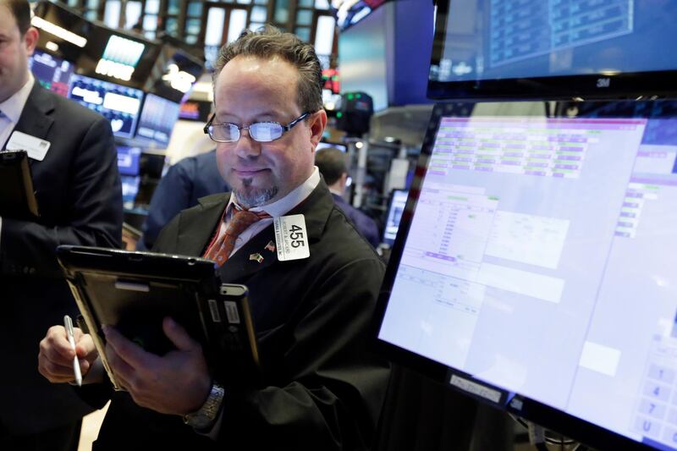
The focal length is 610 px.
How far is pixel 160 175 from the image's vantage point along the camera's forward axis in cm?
608

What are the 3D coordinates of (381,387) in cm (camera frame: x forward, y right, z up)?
(119, 8, -32)

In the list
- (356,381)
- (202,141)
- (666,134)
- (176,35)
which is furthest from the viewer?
(176,35)

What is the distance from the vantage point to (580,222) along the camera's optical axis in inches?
30.9

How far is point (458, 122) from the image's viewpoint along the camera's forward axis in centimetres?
98

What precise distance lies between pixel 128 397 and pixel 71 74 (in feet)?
11.6

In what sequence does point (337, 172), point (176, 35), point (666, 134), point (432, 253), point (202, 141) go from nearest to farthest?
point (666, 134) → point (432, 253) → point (337, 172) → point (202, 141) → point (176, 35)

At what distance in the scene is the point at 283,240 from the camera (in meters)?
1.33

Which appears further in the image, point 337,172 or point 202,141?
point 202,141

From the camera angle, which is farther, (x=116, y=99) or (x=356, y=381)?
(x=116, y=99)

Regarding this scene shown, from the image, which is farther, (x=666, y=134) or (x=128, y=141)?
(x=128, y=141)

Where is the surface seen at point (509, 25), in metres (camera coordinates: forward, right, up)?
(1.04, 0.29, 0.34)

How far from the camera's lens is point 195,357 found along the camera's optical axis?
104 centimetres

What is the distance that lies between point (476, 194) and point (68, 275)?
68 centimetres

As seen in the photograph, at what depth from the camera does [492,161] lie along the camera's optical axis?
0.91 metres

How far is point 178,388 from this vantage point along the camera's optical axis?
103 centimetres

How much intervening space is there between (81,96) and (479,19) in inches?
150

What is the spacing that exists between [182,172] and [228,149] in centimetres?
212

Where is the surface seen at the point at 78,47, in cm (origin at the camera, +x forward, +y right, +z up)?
(431, -185, 126)

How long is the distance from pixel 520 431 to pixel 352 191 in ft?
17.2

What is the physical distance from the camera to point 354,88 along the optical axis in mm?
9273

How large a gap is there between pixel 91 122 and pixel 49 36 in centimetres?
268

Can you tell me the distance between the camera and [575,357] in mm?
748
